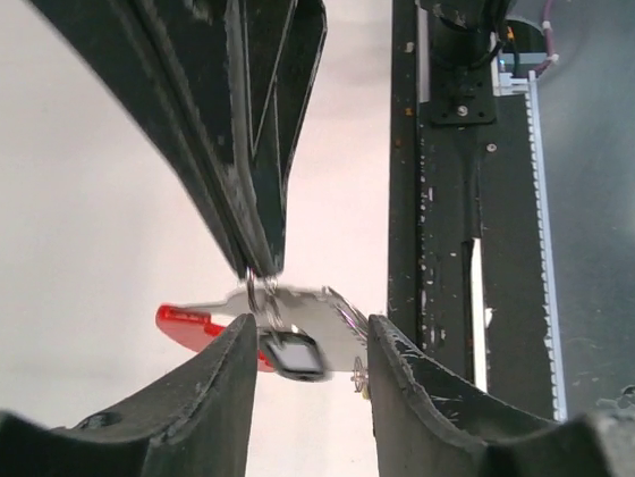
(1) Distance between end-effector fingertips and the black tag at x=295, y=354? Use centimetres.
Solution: 1.6 centimetres.
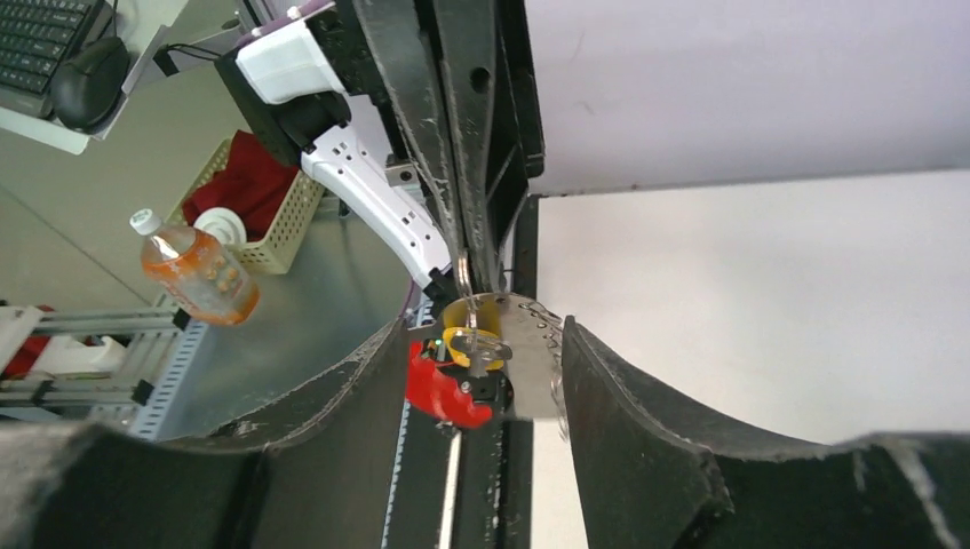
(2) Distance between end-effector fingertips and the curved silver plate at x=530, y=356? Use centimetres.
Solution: 4.1 centimetres.
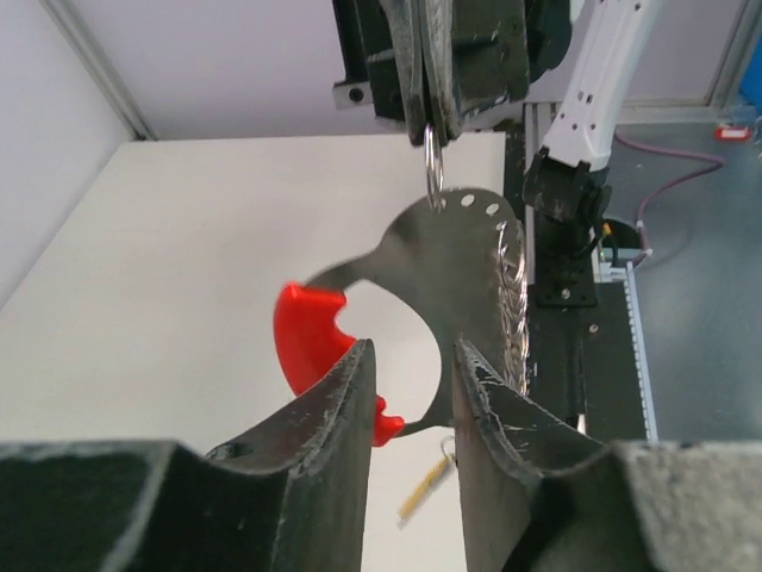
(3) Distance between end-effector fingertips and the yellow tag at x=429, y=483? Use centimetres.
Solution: 40.3 centimetres.
